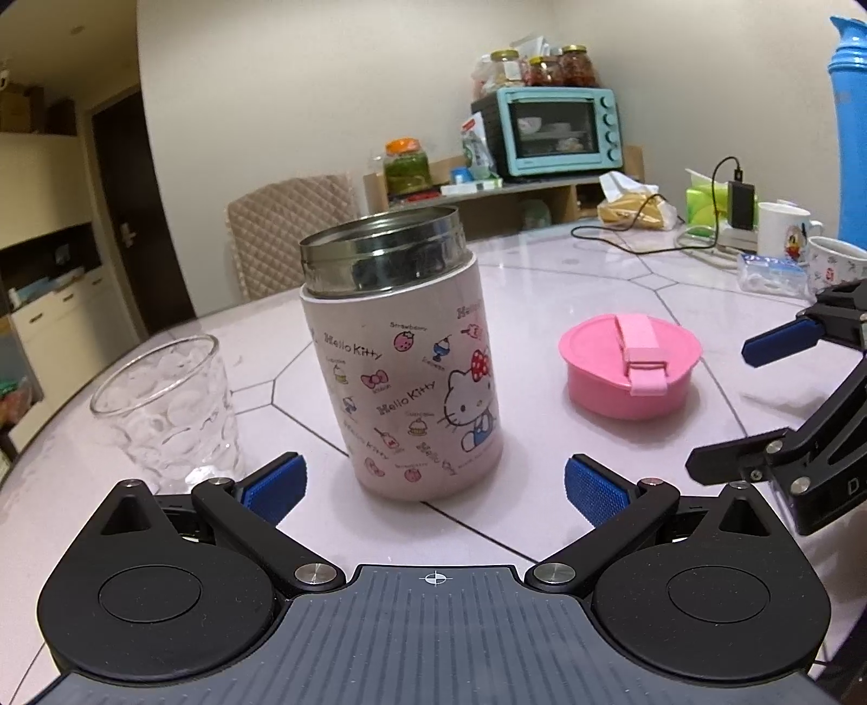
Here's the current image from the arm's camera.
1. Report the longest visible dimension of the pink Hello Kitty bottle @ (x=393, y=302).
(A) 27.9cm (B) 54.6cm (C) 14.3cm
(C) 14.3cm
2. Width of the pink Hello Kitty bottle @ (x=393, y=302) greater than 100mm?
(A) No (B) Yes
(A) No
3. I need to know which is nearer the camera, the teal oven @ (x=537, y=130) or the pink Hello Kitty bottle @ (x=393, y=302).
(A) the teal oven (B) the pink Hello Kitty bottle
(B) the pink Hello Kitty bottle
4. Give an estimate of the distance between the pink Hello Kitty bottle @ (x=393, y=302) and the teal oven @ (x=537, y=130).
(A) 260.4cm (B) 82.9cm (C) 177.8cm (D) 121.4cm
(D) 121.4cm
